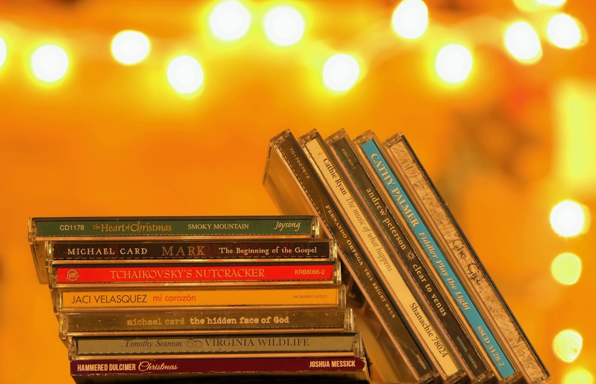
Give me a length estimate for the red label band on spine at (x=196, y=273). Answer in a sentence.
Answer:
Lengthwise, the red label band on spine at (x=196, y=273) comes in at around 11.7 cm.
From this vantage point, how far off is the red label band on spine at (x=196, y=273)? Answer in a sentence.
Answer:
From the lens, the red label band on spine at (x=196, y=273) is about 47.4 cm away.
